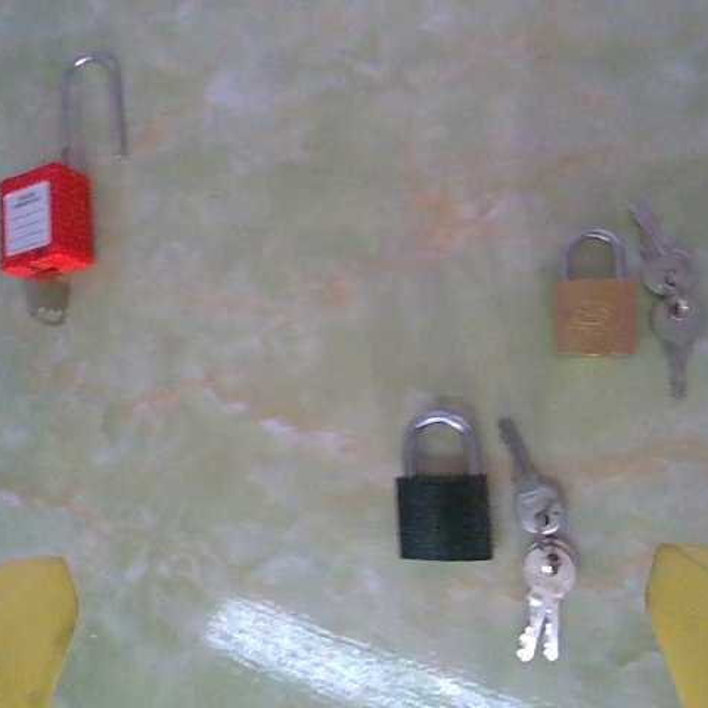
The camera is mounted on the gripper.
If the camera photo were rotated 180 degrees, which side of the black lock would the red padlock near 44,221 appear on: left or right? Right.
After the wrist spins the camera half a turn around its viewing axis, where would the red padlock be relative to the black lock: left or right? Right.
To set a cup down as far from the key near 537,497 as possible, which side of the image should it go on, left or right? Left.
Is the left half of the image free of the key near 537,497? Yes.
